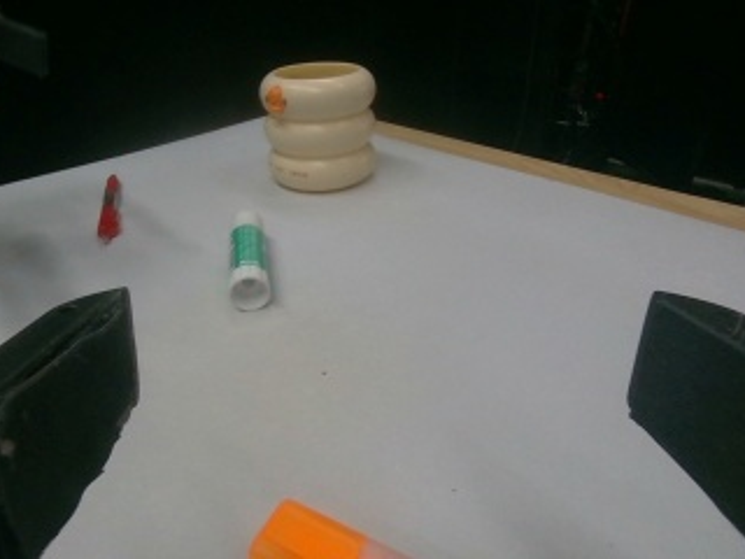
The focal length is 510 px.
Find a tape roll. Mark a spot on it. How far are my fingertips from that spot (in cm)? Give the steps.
Where the fingertips would meet: at (370, 308), depth ≈ 11.2 cm
Tape roll: at (310, 89), depth ≈ 41.4 cm
Ahead = object depth − fingertip depth = 41.4 − 11.2 = 30.2 cm
Right of the fingertips ≈ -2.5 cm
Down from the fingertips ≈ -16.1 cm
Total distance = √(ahead² + right² + down²) = √(30.2² + (-2.5)² + (-16.1)²) = 34.3 cm
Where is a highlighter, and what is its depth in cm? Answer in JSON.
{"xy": [301, 534], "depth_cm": 17.4}
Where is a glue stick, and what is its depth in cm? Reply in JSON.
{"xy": [250, 262], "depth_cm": 31.7}
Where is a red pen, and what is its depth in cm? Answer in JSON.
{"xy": [110, 224], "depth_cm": 41.8}
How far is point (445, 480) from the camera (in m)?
0.21
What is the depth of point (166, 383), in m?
0.26
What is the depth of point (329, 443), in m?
0.23
